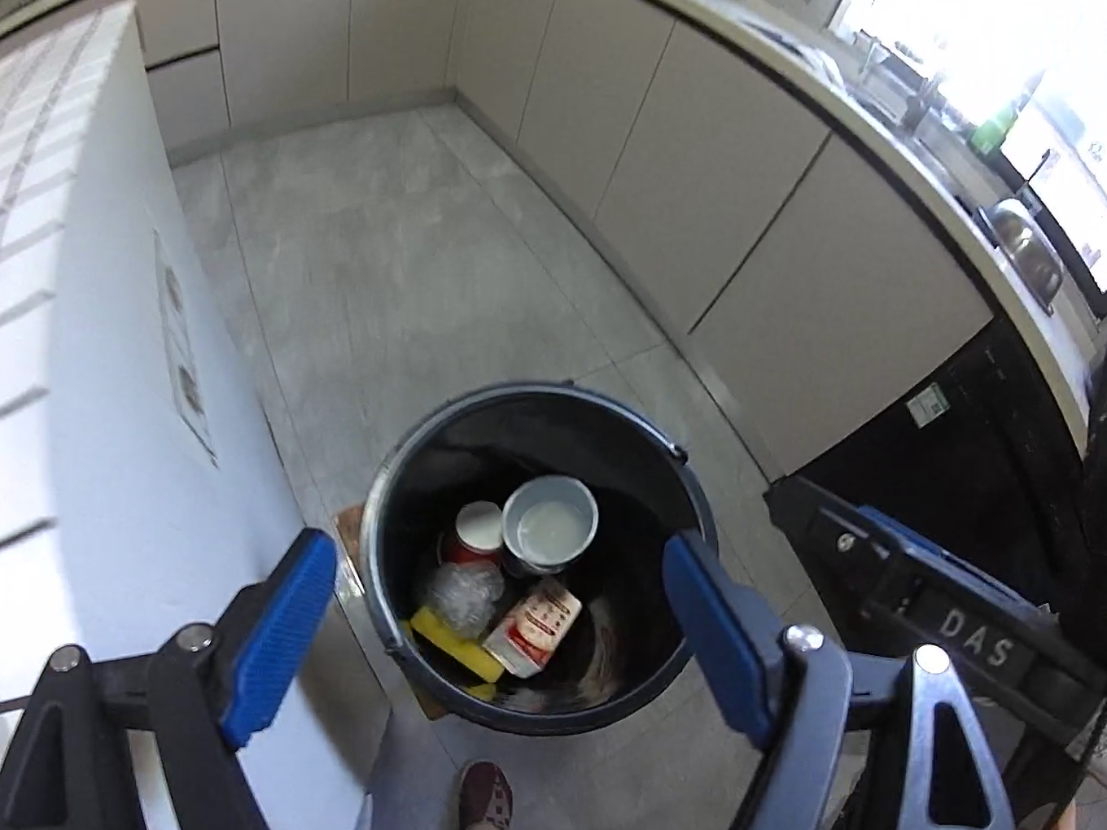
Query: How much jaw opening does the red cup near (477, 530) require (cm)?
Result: 5
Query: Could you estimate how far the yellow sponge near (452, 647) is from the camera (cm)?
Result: 43
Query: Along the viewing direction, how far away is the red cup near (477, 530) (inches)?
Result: 18
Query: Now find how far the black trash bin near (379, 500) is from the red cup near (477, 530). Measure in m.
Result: 0.18
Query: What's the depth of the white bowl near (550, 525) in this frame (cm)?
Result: 43
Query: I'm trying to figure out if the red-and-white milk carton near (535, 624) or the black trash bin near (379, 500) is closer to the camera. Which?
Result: black trash bin
